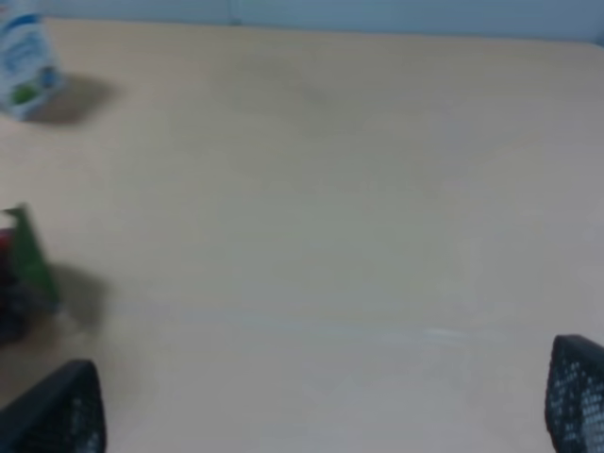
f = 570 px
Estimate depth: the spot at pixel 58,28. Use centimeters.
64.2 centimeters

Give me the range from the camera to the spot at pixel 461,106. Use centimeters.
58.7 centimeters

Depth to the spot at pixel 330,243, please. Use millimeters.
466 millimeters

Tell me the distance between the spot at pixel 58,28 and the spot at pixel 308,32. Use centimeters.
27.6 centimeters

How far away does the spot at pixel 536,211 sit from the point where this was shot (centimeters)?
49.7 centimeters

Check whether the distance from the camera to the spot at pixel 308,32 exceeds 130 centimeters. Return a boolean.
false

